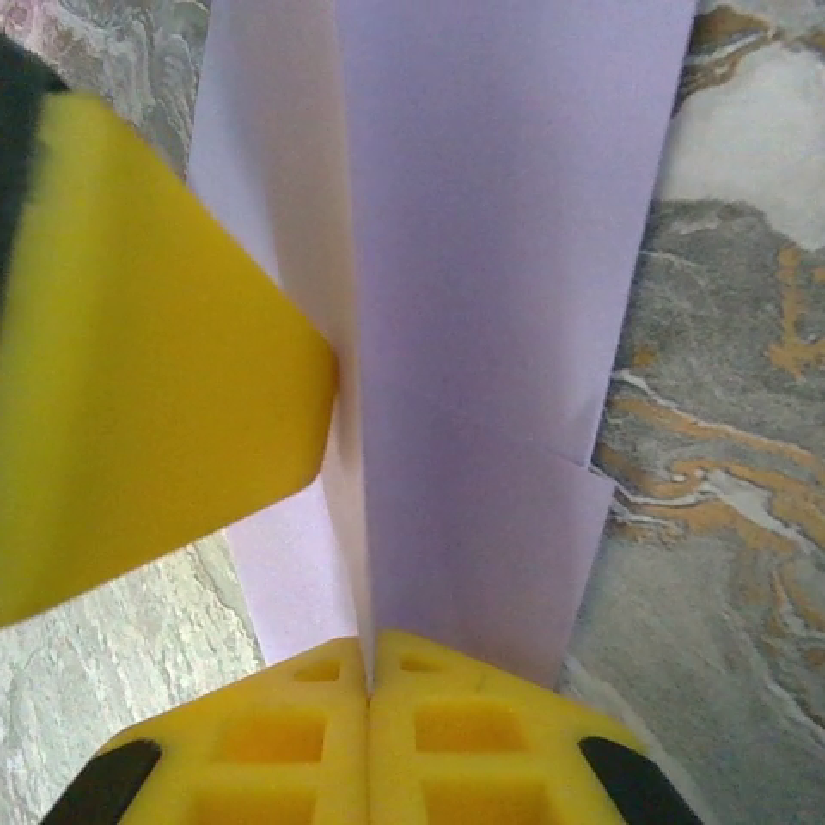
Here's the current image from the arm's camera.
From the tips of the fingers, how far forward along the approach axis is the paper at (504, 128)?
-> 2.6 centimeters.
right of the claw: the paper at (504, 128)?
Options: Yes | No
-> Yes
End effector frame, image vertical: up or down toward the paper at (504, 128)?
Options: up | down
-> up
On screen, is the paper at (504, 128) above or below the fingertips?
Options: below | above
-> above
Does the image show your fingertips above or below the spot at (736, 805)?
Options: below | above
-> above
